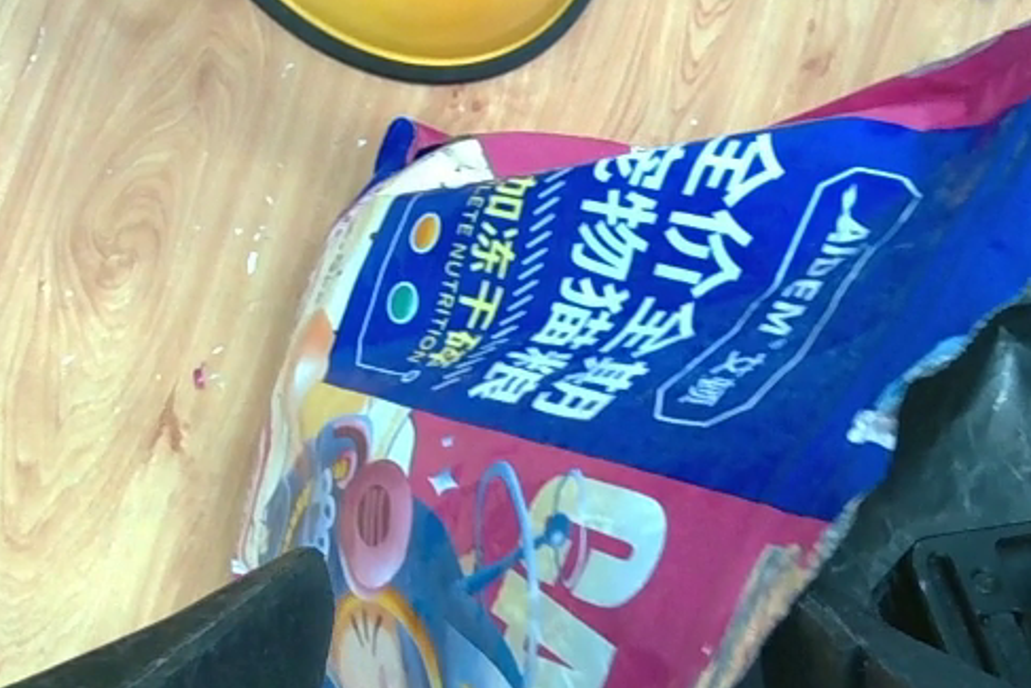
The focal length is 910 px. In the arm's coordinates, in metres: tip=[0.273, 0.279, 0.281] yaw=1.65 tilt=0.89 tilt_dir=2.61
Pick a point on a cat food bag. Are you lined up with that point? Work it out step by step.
Cat food bag: pixel (621, 333)
Going straight down, the gripper lands at: (385, 506)
Gap right in the picture ≈ 0.043 m
Gap up in the picture ≈ 0.038 m
Picture right, in the arm's axes = (cos(yaw), sin(yaw)) = (cos(1.65), sin(1.65)) = (-0.079, 0.997)
Picture up, in the arm's axes = (-sin(yaw), cos(yaw)) = (-0.997, -0.079)
Move = gap right * picture right + gap up * picture up = 0.043 * (-0.079, 0.997) + 0.038 * (-0.997, -0.079) = (-0.041, 0.040) m
Goal = tip + move = (0.273, 0.279) + (-0.041, 0.040) = (0.232, 0.319) m
Length of the move = sqrt((-0.041)^2 + 0.040^2) = 0.057 m
Lined up (within 0.02 m)? 0.057 >= 0.02, so no
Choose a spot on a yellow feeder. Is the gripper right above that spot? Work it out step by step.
Yellow feeder: pixel (420, 22)
Going straight down, the gripper lands at: (385, 506)
Gap right in the picture ≈ 0.103 m
Gap up in the picture ≈ 0.159 m
Picture right, in the arm's axes = (cos(yaw), sin(yaw)) = (cos(1.65), sin(1.65)) = (-0.079, 0.997)
Picture up, in the arm's axes = (-sin(yaw), cos(yaw)) = (-0.997, -0.079)
Move = gap right * picture right + gap up * picture up = 0.103 * (-0.079, 0.997) + 0.159 * (-0.997, -0.079) = (-0.167, 0.090) m
Goal = tip + move = (0.273, 0.279) + (-0.167, 0.090) = (0.106, 0.369) m
Length of the move = sqrt((-0.167)^2 + 0.090^2) = 0.190 m
Lined up (within 0.02 m)? 0.190 >= 0.02, so no
